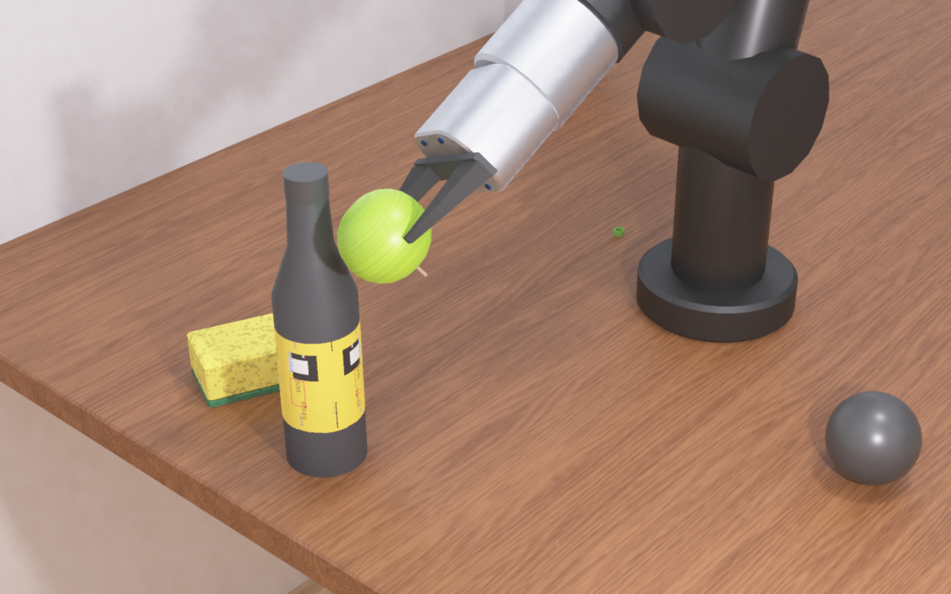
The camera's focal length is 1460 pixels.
Can you estimate how wide the bottle actually is? Answer in centimetres. Round it. Reply in plain English. Best guess: 6 centimetres.
What's the grasp width for the ball? Answer in centimetres. Round it. Reply in plain English. That'd be about 7 centimetres.
What's the depth to the ball? Answer in centimetres. Round it. Reply in plain English. It's roughly 100 centimetres from the lens.
How far does the camera sit from the sponge seen at 235,360? Answer in centimetres. Round it. Reply in plain English. Depth: 112 centimetres.
